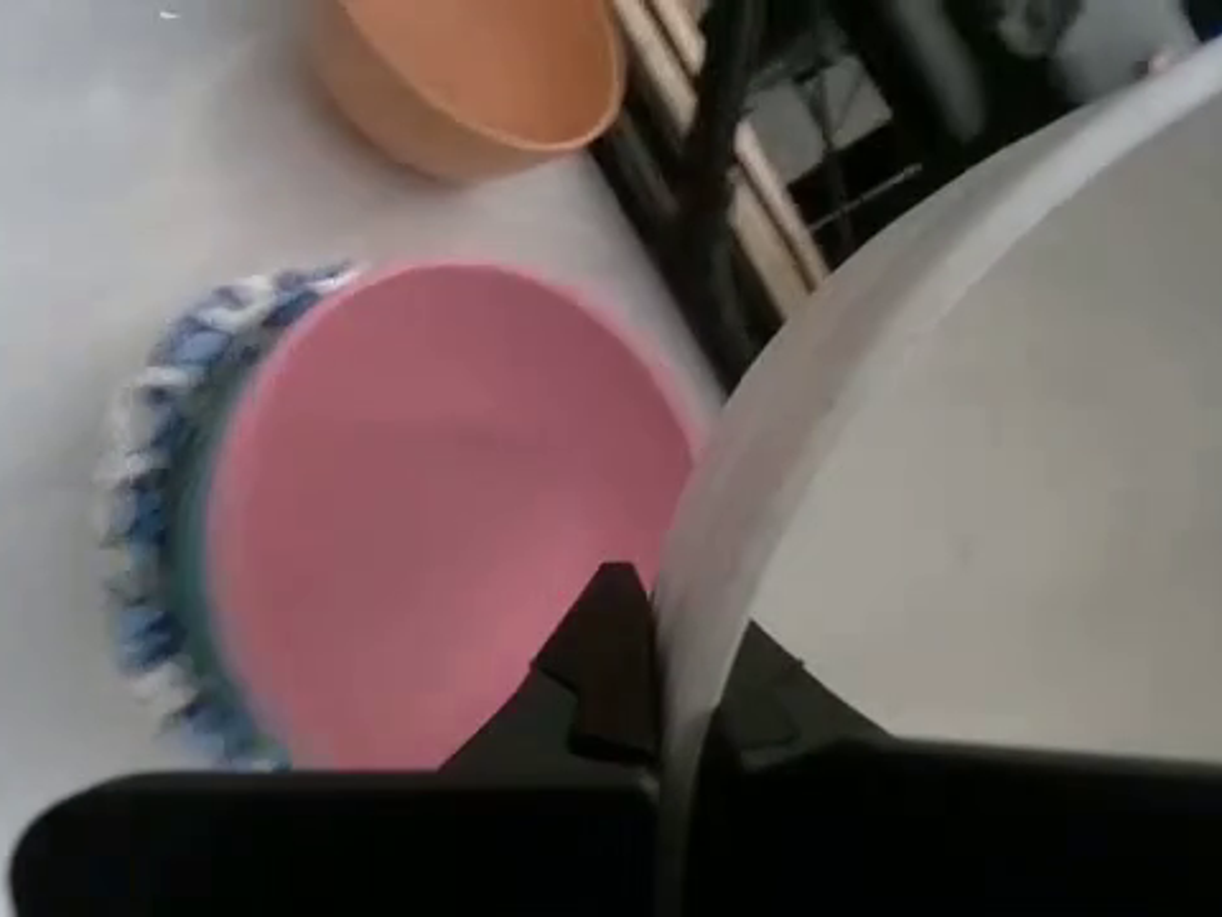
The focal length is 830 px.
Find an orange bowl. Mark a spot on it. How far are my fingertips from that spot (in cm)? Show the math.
Where the fingertips would meet: pixel (622, 604), depth ≈ 10.9 cm
Orange bowl: pixel (472, 80), depth ≈ 41.7 cm
Ahead = object depth - fingertip depth = 41.7 - 10.9 = 30.8 cm
Right of the fingertips ≈ -4.6 cm
Down from the fingertips ≈ -21.1 cm
Distance = √(ahead² + right² + down²) = √(30.8² + (-4.6)² + (-21.1)²) = 37.6 cm
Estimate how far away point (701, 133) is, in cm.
44.5
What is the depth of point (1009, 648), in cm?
14.3
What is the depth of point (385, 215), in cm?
39.0
